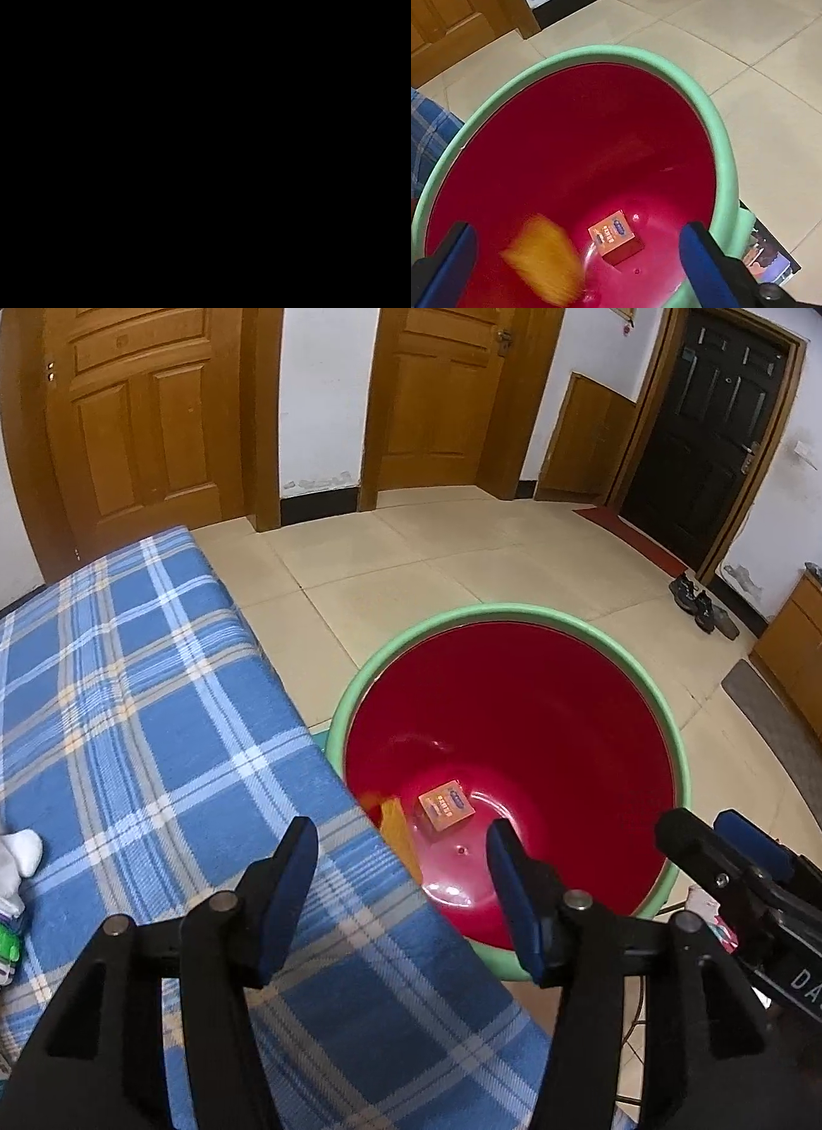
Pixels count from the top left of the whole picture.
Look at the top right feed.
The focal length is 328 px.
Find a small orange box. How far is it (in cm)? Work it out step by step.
Location: (616, 239)
Edges: (596, 250), (631, 229)
Size in pixels = sqrt((631 - 596)^2 + (250 - 229)^2) = 41 px
Real size ≈ 5.0 cm
Distance from the camera = focal length * real size / size in pixels = 328 * 5.0 / 41 = 40.0 cm
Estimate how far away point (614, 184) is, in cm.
39.4
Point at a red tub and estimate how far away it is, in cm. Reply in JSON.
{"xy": [576, 154], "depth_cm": 35.1}
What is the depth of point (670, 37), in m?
1.204
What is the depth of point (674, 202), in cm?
38.4
